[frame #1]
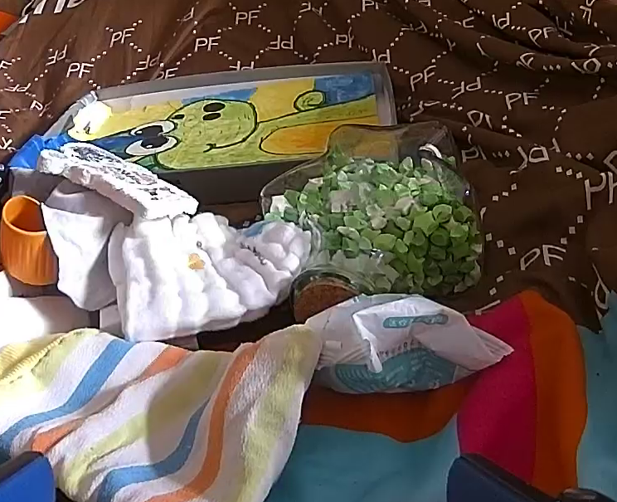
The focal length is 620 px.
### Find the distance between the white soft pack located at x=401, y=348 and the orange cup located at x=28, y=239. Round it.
9 inches or so.

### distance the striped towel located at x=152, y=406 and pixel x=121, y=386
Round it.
Just about 1 inch.

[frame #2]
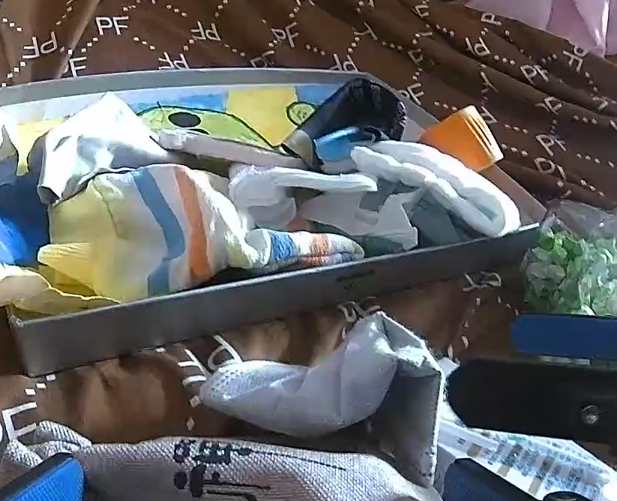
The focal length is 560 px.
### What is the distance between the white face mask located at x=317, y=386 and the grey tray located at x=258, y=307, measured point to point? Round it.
Estimated: 4 inches.

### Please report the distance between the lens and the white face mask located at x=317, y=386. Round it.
Estimated at 7 inches.

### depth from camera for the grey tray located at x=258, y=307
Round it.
Estimated at 10 inches.

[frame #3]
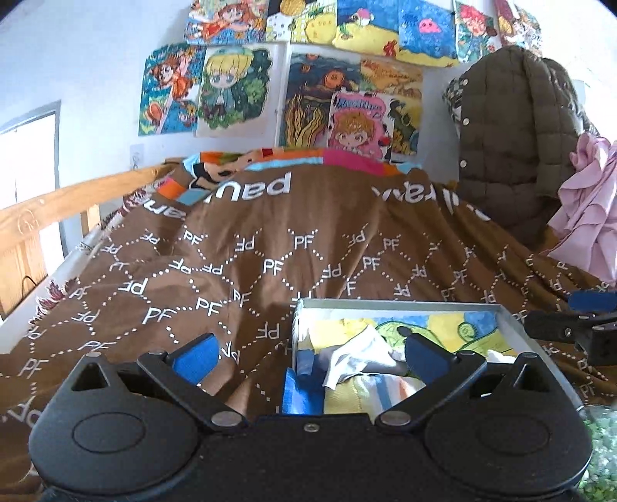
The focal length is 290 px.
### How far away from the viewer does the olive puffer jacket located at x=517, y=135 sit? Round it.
About 24 inches.

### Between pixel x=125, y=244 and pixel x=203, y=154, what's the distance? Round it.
About 20 inches, straight-line.

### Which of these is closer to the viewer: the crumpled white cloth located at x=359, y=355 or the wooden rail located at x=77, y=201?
The crumpled white cloth sits closer.

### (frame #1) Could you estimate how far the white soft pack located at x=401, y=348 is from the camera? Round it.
10 inches or so.

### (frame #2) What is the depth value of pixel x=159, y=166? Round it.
Depth: 12 inches.

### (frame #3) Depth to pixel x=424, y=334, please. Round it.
Around 15 inches.

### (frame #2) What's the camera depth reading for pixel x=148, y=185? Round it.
Estimated at 12 inches.

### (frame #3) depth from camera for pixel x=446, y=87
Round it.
Approximately 35 inches.

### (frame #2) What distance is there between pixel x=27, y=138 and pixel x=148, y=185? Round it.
roughly 5 inches

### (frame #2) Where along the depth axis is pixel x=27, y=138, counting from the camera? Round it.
Close to 14 inches.

